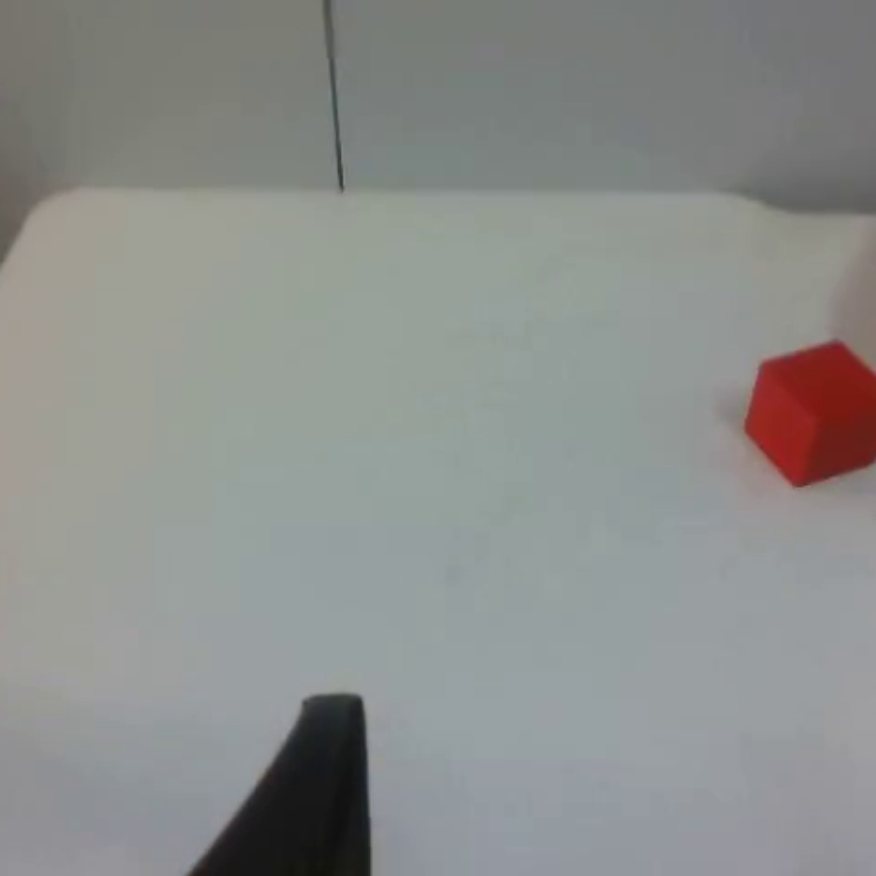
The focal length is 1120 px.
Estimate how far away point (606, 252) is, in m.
0.73
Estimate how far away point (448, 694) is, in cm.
48.2
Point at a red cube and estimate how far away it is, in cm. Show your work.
Location: (822, 409)
Opposite edges: (803, 352), (837, 473)
Size in the image = √((837 − 803)² + (473 − 352)²) = 126 px
True size ≈ 6.3 cm
Distance = focal length × true size / size in the image = 1120 × 6.3 / 126 = 56.0 cm
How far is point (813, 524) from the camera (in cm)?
55.4
